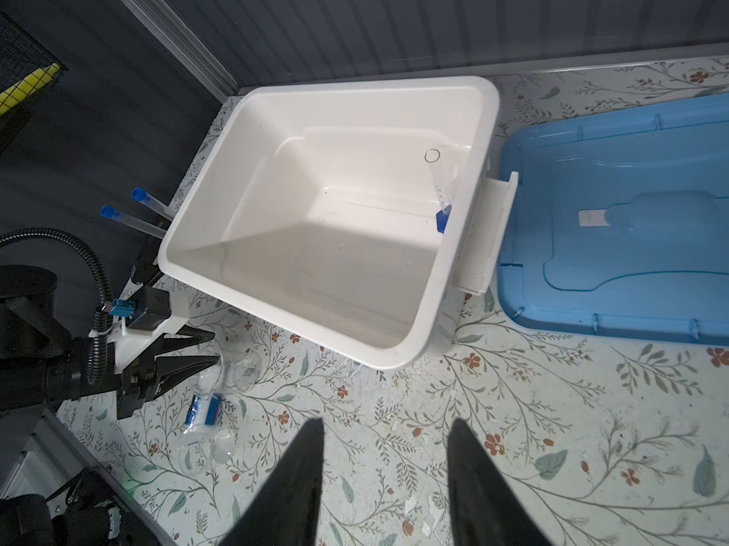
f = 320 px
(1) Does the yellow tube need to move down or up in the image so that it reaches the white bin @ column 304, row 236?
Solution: down
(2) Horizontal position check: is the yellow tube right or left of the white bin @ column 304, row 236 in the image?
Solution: left
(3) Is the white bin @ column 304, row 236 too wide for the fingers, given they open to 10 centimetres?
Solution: yep
